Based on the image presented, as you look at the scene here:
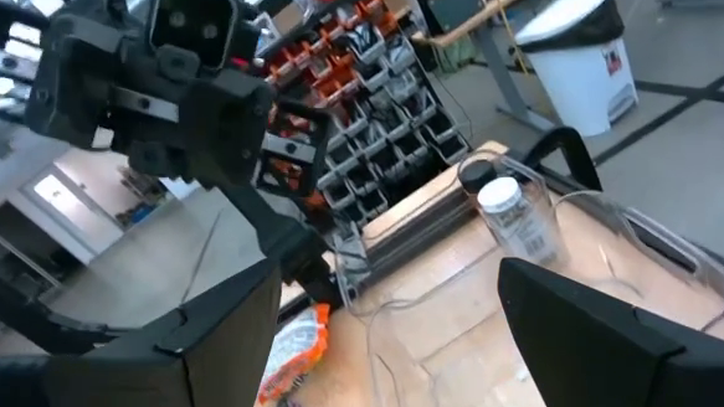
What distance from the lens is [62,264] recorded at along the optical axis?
16.246 ft

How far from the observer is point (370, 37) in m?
2.015

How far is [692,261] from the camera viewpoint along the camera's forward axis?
1.217 feet

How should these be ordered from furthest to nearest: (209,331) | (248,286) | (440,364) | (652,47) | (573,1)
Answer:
(652,47), (573,1), (440,364), (248,286), (209,331)

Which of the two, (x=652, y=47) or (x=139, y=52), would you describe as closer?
(x=139, y=52)

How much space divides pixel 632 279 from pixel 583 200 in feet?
0.432

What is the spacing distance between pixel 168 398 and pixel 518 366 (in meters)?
0.410

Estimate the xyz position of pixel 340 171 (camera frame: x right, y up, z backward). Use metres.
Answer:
(-0.121, 0.177, -2.251)

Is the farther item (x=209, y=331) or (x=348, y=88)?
(x=348, y=88)

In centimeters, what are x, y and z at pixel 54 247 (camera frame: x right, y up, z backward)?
(-387.8, -55.4, -487.9)

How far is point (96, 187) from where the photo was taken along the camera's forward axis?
5000 millimetres

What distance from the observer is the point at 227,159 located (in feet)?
0.689

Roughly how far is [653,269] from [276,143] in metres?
0.378

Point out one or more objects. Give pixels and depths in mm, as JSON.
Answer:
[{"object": "jar", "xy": [517, 217], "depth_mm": 437}]

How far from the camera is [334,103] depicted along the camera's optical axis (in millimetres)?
2140

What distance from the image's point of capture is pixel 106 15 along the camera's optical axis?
0.214 metres

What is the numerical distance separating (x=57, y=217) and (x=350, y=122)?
4.581 meters

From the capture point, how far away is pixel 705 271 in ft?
1.177
